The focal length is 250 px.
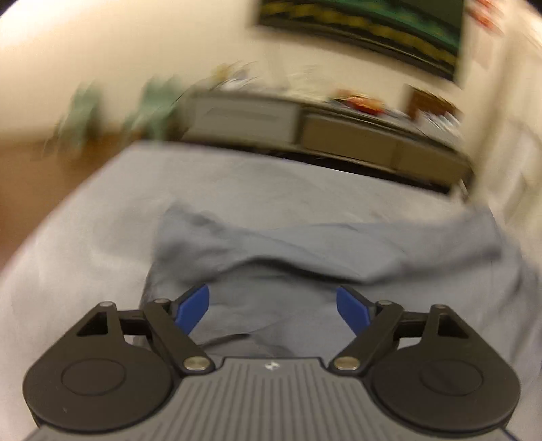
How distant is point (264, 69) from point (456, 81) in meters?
1.355

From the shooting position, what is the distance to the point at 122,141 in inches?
68.52

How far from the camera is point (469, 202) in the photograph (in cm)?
159.5

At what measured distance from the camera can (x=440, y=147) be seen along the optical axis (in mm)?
1255

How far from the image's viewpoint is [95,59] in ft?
4.232

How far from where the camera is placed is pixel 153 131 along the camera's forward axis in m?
1.388

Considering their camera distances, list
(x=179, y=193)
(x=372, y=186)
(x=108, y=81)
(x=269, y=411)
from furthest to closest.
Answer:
1. (x=108, y=81)
2. (x=372, y=186)
3. (x=179, y=193)
4. (x=269, y=411)

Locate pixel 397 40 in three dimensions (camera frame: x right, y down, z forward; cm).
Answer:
(77.1, -117.8, 109.8)

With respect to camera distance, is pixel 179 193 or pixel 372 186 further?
pixel 372 186

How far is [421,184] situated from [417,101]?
23.83 inches

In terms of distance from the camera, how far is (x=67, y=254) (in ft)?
0.824

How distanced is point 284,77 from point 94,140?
173.1cm

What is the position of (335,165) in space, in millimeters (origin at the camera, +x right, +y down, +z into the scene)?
(370, -385, 1433)

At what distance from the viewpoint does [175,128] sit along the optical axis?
158.5cm

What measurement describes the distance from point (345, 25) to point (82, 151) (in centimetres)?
218.3

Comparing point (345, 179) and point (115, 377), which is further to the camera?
point (345, 179)

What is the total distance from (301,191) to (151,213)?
252 mm

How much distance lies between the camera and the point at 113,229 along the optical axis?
30.2 centimetres

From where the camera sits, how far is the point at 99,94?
1491 millimetres

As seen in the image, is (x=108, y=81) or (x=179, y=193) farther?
(x=108, y=81)

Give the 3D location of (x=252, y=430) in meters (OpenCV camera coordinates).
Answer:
(-0.004, 0.043, 0.042)

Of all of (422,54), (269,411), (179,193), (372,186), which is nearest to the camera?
(269,411)

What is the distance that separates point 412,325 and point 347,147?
139.3 centimetres
